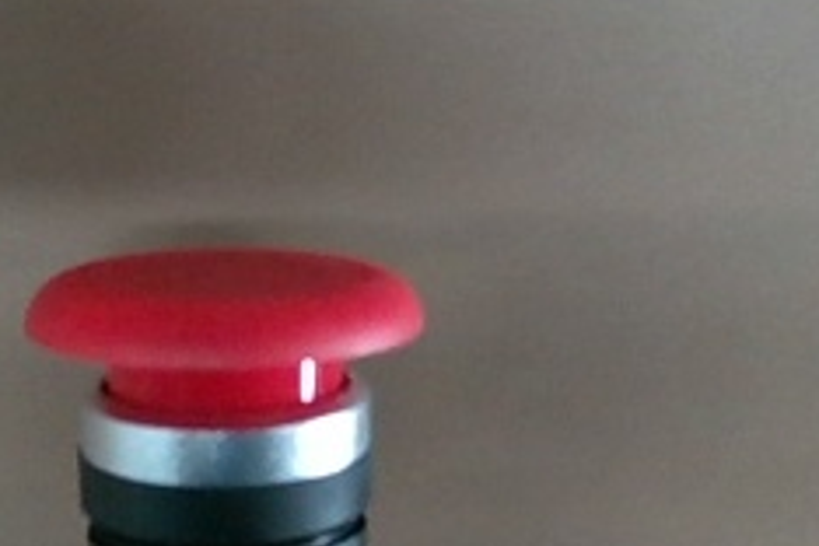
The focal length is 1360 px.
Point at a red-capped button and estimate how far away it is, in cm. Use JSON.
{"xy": [201, 334], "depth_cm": 13.4}
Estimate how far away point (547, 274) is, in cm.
18.9
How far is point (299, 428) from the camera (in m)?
0.135
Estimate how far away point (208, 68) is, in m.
0.176
